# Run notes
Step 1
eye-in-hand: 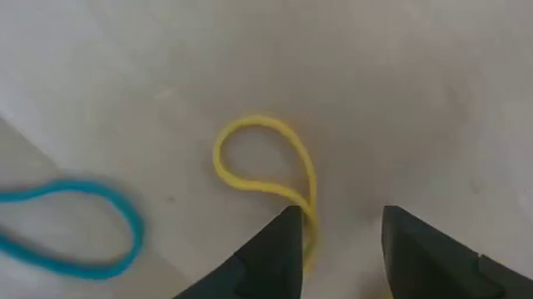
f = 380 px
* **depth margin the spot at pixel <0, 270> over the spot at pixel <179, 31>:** 0.9 inches.
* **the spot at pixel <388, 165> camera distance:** 4.0 inches.
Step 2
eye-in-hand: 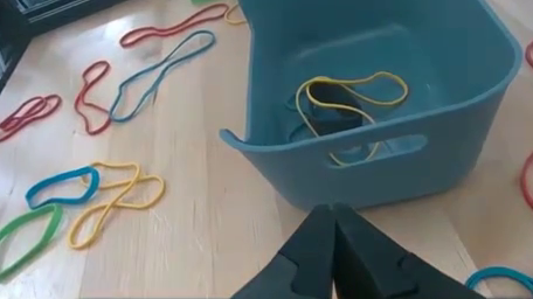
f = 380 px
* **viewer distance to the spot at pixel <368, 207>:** 8.6 inches.
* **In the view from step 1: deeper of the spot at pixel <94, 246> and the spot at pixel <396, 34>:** The spot at pixel <94, 246>.
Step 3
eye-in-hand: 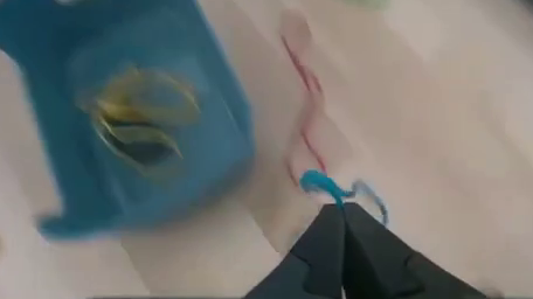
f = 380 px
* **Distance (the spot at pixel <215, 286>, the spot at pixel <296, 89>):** 6.5 inches.
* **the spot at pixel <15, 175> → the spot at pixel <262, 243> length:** 8.4 inches.
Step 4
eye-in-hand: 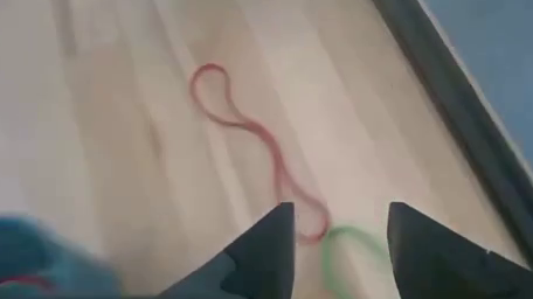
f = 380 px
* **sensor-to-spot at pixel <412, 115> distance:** 10.1 inches.
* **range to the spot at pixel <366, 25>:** 11.2 inches.
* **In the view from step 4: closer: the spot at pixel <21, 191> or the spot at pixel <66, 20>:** The spot at pixel <21, 191>.
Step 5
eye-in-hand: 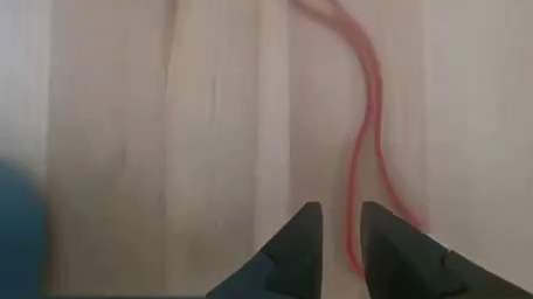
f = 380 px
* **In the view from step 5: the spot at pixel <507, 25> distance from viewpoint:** 4.8 inches.
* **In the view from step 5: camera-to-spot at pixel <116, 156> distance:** 5.7 inches.
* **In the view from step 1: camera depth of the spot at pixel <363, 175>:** 4.1 inches.
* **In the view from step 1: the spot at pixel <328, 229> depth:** 4.3 inches.
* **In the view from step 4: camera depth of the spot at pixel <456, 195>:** 9.2 inches.
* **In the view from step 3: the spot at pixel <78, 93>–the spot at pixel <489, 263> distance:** 13.8 inches.
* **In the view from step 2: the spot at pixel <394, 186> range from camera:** 7.6 inches.
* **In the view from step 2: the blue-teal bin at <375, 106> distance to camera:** 10.5 inches.
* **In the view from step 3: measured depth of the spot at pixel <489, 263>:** 9.8 inches.
